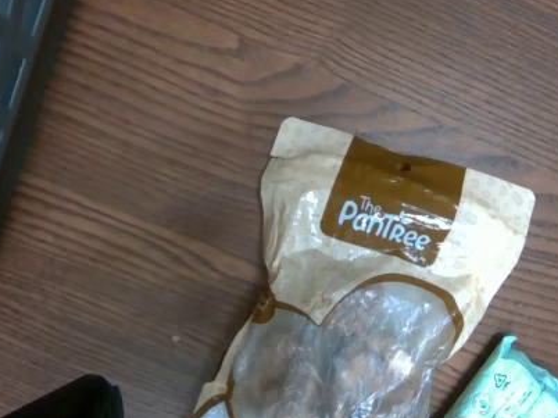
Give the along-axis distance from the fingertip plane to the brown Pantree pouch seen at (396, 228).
15.8 cm
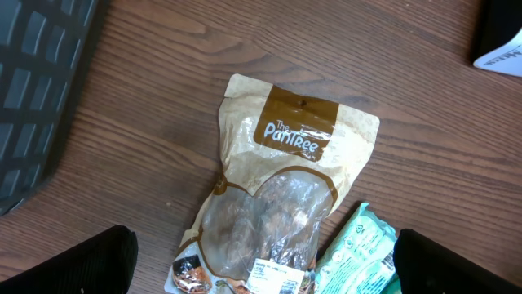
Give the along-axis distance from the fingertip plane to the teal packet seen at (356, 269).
11.7 cm
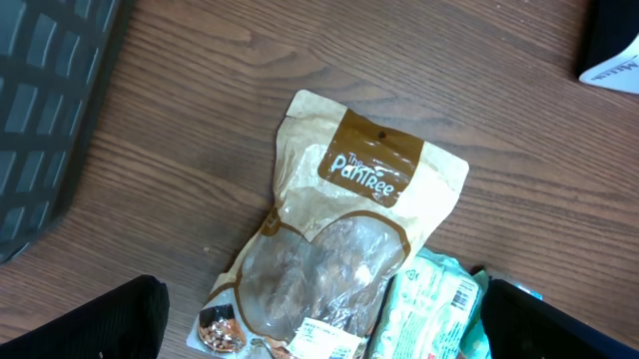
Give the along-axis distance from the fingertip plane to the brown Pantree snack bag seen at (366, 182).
15.4 cm
